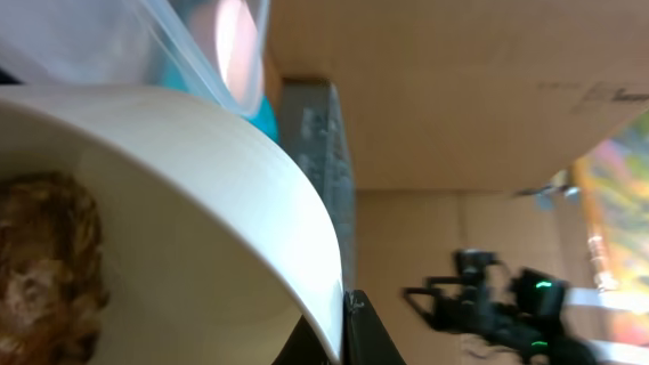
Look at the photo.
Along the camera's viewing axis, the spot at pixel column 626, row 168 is 1244 millimeters out.
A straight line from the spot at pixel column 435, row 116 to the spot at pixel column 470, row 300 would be 442 millimeters long.
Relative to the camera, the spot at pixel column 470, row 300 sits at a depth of 506 millimeters.
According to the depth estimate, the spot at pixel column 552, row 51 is 597 millimeters from the camera.
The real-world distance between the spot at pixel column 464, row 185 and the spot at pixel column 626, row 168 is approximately 604 millimeters.
